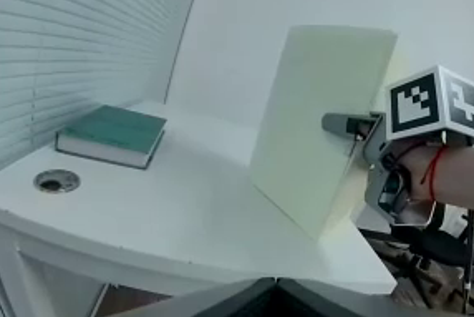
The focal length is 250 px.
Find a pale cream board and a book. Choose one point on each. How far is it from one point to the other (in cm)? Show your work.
Pale cream board: pixel (330, 70), depth ~ 36.9 cm
Book: pixel (116, 135), depth ~ 42.3 cm
Difference across the image ~ 39.2 cm
Depth difference = 42.3 - 36.9 = 5.4 cm
Total distance = sqrt(difference across the image**2 + depth difference**2) = sqrt(39.2**2 + 5.4**2) = 39.6 cm
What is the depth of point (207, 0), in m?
1.194
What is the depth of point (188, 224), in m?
0.318
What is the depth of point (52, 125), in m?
0.381
